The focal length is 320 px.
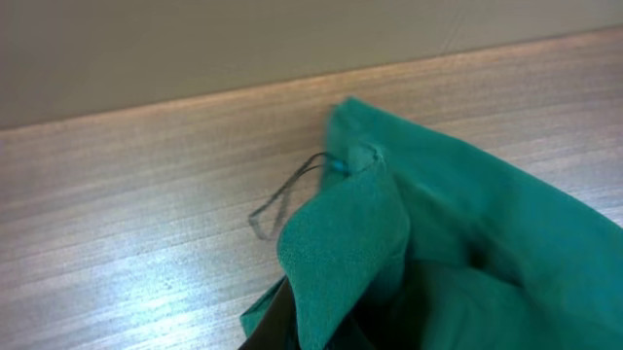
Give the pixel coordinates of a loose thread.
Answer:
[282,204]

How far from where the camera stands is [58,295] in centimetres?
31.6

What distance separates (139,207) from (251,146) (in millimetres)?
141

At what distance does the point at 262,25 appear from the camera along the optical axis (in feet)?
1.035

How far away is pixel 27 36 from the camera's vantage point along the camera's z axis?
0.277 meters

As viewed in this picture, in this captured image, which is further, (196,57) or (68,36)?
(196,57)

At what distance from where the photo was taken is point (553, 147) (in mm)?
367

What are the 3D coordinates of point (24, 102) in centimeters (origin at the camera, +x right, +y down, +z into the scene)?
(-32.3, -8.2, 35.1)

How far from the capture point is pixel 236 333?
30.2cm

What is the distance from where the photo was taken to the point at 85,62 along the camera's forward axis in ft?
1.034

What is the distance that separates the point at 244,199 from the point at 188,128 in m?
0.117

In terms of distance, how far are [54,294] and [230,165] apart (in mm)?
218

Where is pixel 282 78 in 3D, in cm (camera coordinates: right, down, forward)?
(-3.7, -12.3, 39.8)

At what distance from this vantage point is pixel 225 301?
31.2 centimetres

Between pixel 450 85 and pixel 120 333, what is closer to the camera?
pixel 120 333

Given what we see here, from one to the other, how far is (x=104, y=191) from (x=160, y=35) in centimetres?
18.4

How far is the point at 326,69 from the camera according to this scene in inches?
15.69

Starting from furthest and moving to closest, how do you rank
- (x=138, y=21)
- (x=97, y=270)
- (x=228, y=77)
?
(x=228, y=77) > (x=97, y=270) > (x=138, y=21)
